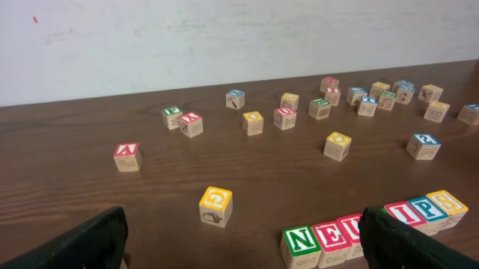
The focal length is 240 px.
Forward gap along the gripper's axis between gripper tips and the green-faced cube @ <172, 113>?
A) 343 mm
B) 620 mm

A

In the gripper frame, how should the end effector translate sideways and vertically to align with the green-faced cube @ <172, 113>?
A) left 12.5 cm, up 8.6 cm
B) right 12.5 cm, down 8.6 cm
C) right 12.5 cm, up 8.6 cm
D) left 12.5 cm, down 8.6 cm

D

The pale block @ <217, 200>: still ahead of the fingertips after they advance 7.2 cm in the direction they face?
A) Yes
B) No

A

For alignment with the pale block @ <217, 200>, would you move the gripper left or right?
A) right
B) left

B

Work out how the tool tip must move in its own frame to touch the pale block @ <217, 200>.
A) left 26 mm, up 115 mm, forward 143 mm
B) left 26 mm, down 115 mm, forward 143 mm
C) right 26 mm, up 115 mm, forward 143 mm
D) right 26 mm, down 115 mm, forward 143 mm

B

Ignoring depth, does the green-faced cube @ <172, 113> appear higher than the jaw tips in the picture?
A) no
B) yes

B

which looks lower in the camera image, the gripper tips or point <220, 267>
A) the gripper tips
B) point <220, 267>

B

